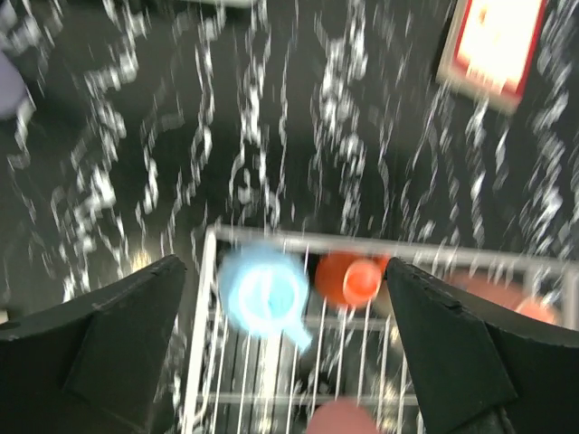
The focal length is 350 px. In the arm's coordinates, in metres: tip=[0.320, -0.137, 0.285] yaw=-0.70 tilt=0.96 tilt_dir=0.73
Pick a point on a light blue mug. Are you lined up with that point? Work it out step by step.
Light blue mug: pixel (262, 282)
Going straight down, the gripper lands at: (254, 257)
Offset right in the image ≈ 0.006 m
Offset up in the image ≈ -0.018 m
Image right, in the arm's axes = (cos(yaw), sin(yaw)) = (cos(-0.70), sin(-0.70)) = (0.765, -0.644)
Image up, in the arm's axes = (-sin(yaw), cos(yaw)) = (0.644, 0.765)
Move = offset right × image right + offset up × image up = 0.006 × (0.765, -0.644) + (-0.018) × (0.644, 0.765) = (-0.007, -0.018) m
Goal = tip + move = (0.320, -0.137) + (-0.007, -0.018) = (0.313, -0.155) m
Length of the move = √((-0.007)² + (-0.018)²) = 0.019 m
Lined up (within 0.02 m)? 0.019 < 0.02, so yes
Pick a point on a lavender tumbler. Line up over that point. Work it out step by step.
Lavender tumbler: pixel (11, 104)
Going straight down, the gripper lands at: (254, 257)
Offset right in the image ≈ -0.251 m
Offset up in the image ≈ 0.158 m
Image right, in the arm's axes = (cos(yaw), sin(yaw)) = (cos(-0.70), sin(-0.70)) = (0.765, -0.644)
Image up, in the arm's axes = (-sin(yaw), cos(yaw)) = (0.644, 0.765)
Move = offset right × image right + offset up × image up = -0.251 × (0.765, -0.644) + 0.158 × (0.644, 0.765) = (-0.090, 0.283) m
Goal = tip + move = (0.320, -0.137) + (-0.090, 0.283) = (0.230, 0.146) m
Length of the move = √((-0.090)² + 0.283²) = 0.297 m
Lined up already (within 0.02 m)? 0.297 ≥ 0.02, so no
